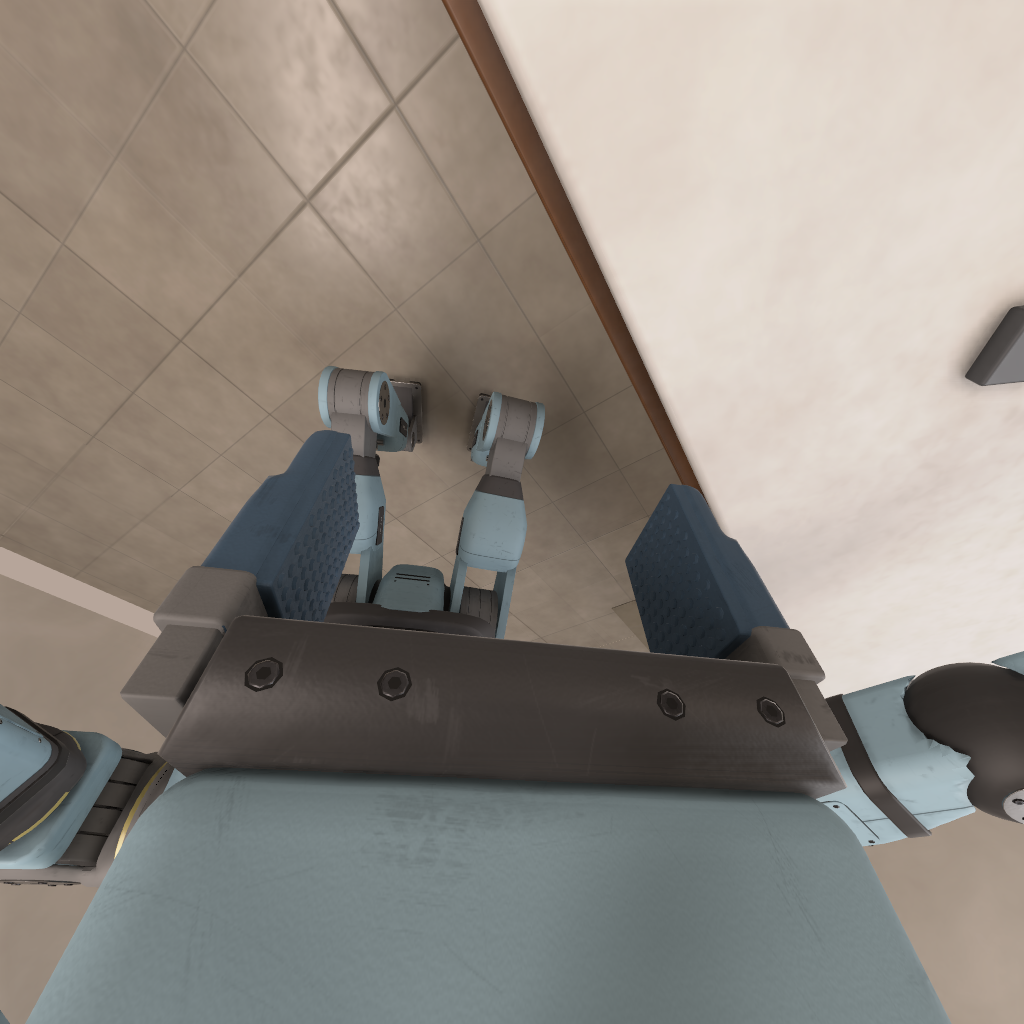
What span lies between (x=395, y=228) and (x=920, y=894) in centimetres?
319.7

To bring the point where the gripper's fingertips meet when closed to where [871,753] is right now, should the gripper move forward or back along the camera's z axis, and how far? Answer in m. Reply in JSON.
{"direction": "forward", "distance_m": 0.176}

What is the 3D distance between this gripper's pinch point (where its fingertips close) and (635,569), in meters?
0.050

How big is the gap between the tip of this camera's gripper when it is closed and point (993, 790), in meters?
0.389

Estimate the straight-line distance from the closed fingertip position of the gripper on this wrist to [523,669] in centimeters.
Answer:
7.3

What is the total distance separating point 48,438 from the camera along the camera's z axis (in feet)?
4.747

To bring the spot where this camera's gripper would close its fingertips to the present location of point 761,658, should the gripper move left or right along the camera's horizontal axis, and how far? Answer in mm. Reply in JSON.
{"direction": "right", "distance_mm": 53}

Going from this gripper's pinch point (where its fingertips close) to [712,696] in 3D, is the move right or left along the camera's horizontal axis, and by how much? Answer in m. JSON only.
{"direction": "right", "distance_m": 0.035}

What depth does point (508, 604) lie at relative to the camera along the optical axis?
88.7cm

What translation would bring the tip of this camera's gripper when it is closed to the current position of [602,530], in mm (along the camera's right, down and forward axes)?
(403, 84, 1661)

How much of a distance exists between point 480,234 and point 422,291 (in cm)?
21.6

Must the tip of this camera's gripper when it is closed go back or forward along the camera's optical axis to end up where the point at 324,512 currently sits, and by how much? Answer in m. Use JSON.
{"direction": "back", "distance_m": 0.033}

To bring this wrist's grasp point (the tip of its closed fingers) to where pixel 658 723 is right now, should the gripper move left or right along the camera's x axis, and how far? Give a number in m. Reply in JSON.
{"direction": "right", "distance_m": 0.024}

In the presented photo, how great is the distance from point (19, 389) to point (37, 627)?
54.61 inches

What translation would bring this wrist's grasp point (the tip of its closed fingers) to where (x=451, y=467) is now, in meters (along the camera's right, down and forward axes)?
(-0.231, -0.169, 1.419)

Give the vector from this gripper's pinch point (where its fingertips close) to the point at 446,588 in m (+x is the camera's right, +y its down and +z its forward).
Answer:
(-0.147, 0.176, 0.785)

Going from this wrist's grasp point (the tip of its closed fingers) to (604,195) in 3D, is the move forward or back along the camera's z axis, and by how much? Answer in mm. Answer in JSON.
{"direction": "forward", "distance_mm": 274}

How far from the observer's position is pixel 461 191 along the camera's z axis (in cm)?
98.4

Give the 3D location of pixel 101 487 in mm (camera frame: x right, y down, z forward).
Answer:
(-1628, -97, 1602)

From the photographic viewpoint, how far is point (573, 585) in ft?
6.775
